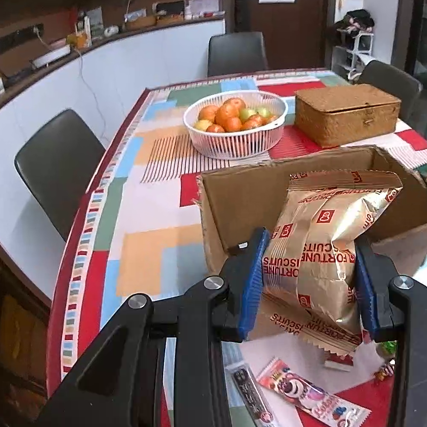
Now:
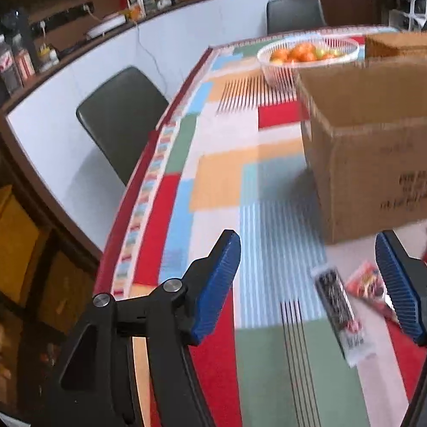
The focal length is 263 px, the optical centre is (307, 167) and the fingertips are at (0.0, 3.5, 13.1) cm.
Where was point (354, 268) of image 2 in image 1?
[266, 364]
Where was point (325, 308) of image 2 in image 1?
[241, 399]
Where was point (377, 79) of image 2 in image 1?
[286, 178]
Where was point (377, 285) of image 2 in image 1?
[286, 381]
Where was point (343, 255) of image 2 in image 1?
[256, 351]
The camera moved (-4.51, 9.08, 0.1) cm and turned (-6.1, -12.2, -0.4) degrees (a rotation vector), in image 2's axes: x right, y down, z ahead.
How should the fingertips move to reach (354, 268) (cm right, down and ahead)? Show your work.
Same point in image 1: (266, 364)
Lens distortion: too large to triangulate
Depth ≈ 26.1 cm
Right of the camera ≈ 4.9 cm
Down from the camera ≈ 10.7 cm
From the fingertips = (right, down, depth) - fingertips = (4.9, 10.7, 26.1) - (0.0, 3.5, 13.1) = (4.9, 7.2, 13.0) cm
If I closed now, would that point be between the fingertips? no
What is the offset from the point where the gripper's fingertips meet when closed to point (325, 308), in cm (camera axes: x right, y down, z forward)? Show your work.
Same point in image 1: (241, 399)
Lens distortion: too large to triangulate
Depth ≈ 23.1 cm
Right of the camera ≈ 1.7 cm
Down from the camera ≈ 13.9 cm
From the fingertips = (right, down, depth) - fingertips = (1.7, 13.9, 23.1) - (0.0, 3.5, 13.1) = (1.7, 10.4, 10.0) cm
If I closed now, would that point be between the fingertips? no
